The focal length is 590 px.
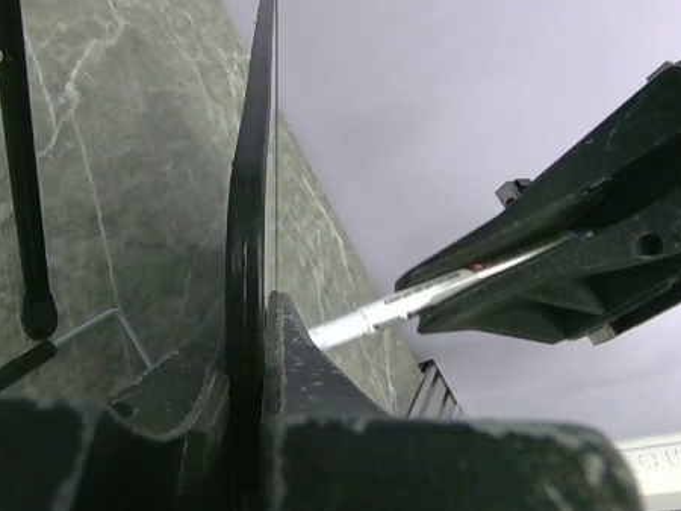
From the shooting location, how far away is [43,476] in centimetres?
3.1

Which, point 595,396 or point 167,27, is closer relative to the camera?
point 167,27

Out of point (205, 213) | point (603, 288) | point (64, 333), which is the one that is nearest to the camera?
point (603, 288)

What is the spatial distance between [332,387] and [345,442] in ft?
0.176

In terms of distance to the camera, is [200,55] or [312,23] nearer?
[200,55]

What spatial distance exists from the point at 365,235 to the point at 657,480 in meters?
0.444

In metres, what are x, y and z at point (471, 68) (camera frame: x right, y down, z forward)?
(0.159, -0.228, 0.730)

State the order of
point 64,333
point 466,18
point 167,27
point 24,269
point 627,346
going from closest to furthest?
point 24,269 < point 64,333 < point 167,27 < point 466,18 < point 627,346

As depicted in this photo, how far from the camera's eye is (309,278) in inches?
25.43

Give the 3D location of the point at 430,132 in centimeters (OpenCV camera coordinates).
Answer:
(11.4, -15.8, 76.3)

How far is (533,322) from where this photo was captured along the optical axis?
0.803ft

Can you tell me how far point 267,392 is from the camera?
8.5cm

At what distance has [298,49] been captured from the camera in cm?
78.8

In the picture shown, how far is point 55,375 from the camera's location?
32.8cm

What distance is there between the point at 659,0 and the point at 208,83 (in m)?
0.496

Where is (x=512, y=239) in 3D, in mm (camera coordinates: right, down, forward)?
(61, -6, 220)

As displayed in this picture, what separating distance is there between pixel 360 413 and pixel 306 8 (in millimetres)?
778

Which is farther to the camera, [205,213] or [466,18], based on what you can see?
[466,18]

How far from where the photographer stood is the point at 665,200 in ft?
0.665

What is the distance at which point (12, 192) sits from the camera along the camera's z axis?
274 mm

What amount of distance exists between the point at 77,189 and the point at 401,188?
0.473 metres

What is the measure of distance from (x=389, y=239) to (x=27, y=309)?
555mm

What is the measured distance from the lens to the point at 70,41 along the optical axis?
0.460 m
